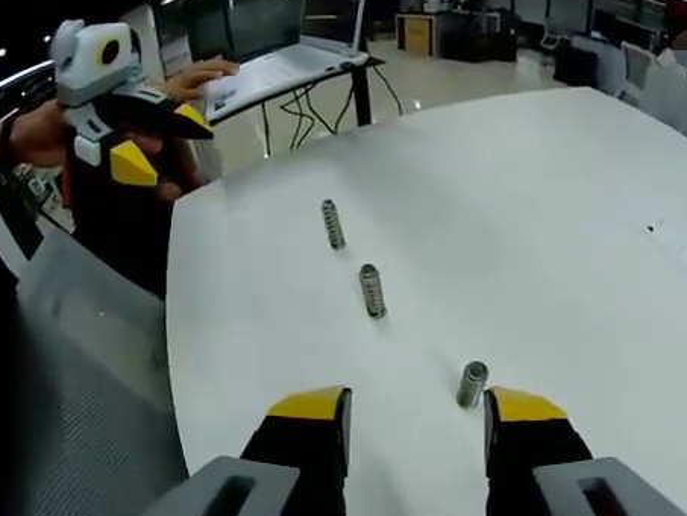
From the camera, how far is the surface at (302,47)?
Answer: Approximately 597 millimeters
The surface at (250,273) is how far from the camera?
Answer: Approximately 355 millimeters
What's the camera's distance to the surface at (537,361)?
Answer: Approximately 216 millimeters
What's the depth of the surface at (443,415) in this frame?
Answer: Approximately 208 millimeters
distance from camera to the surface at (445,119)?
Answer: Approximately 570 millimeters
